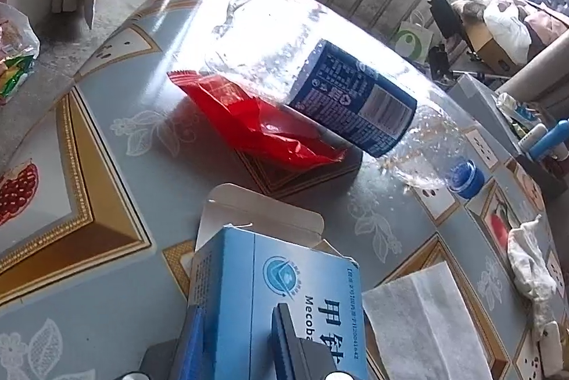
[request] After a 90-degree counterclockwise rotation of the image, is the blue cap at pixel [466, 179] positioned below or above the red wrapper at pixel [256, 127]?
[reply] Above.
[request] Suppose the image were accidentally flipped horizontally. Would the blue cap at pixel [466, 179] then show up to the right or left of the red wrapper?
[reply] Left.
